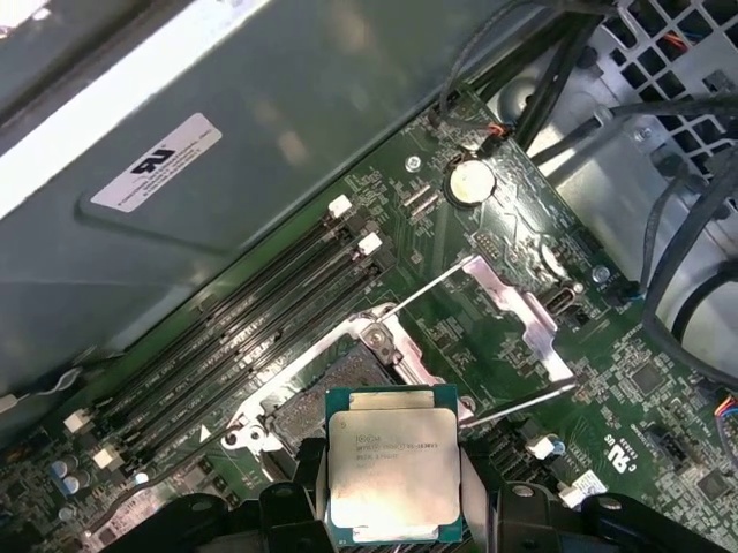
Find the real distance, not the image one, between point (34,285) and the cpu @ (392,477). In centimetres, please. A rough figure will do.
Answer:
It comes to 12 cm.
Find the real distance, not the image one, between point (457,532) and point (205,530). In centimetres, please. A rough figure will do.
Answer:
It comes to 9 cm.
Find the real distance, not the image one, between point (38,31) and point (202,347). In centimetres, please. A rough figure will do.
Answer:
It comes to 16 cm.
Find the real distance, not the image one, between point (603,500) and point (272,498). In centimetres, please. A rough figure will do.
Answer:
It comes to 8 cm.
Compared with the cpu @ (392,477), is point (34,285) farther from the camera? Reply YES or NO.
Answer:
NO
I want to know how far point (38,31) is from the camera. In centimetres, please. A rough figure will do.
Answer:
About 6 cm.
